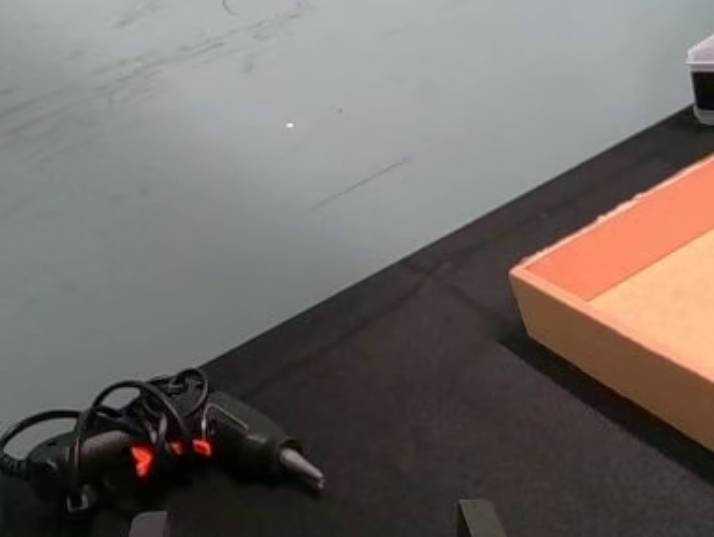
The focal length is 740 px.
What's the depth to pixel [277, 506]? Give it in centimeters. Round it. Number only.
33
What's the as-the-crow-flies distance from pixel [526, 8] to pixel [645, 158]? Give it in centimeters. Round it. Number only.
33
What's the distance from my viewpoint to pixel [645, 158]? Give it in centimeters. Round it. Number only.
50
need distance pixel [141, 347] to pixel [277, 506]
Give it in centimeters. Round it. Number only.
44
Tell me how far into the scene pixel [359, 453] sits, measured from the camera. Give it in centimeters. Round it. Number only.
34
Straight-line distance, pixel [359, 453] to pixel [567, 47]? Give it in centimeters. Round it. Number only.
61
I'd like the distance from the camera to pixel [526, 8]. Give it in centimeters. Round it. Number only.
77
